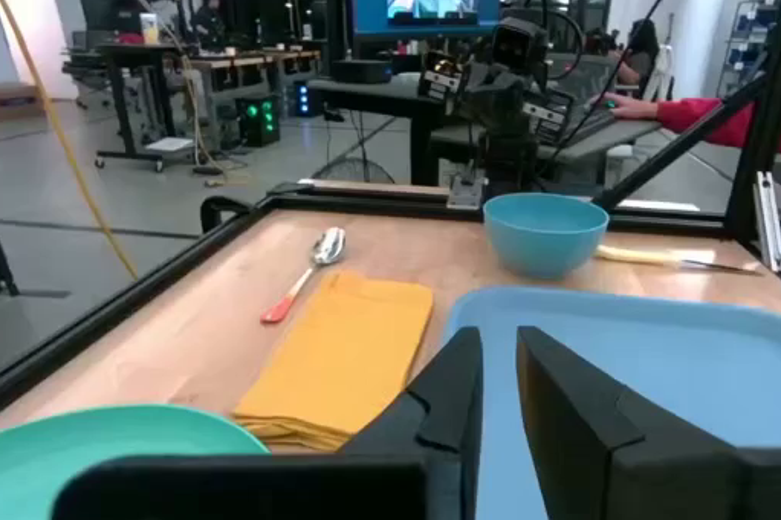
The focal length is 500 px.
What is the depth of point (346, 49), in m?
1.316
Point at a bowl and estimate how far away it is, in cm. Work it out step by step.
Pixel: (560, 245)
Edge pixels: (487, 230), (599, 242)
Apparent span = √((599 - 487)² + (242 - 230)²) = 113 px
Physical span ≈ 13.4 cm
Depth = focal length × physical span / apparent span = 500 × 13.4 / 113 = 59.3 cm
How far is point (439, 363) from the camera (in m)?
0.087
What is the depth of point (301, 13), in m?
4.802
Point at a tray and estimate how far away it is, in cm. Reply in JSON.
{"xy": [754, 378], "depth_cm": 44.2}
